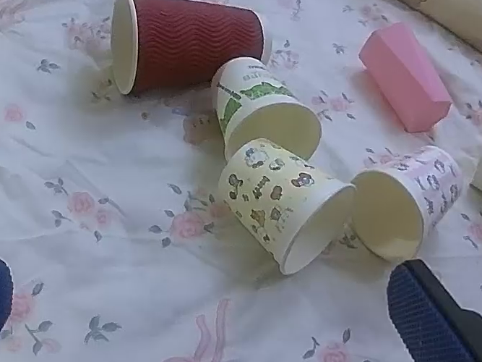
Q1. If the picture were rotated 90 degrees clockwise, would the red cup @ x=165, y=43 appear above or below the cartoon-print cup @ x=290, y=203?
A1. Above

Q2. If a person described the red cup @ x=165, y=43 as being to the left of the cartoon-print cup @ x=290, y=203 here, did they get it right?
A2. Yes

